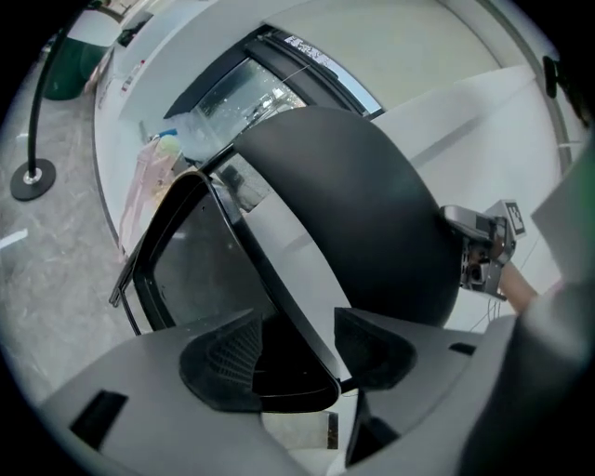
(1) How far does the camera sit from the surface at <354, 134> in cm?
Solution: 16.2 cm
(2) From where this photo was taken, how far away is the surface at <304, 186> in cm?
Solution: 18.1 cm
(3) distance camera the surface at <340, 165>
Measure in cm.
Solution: 16.9 cm
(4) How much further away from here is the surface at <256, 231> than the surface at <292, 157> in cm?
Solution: 10.7 cm
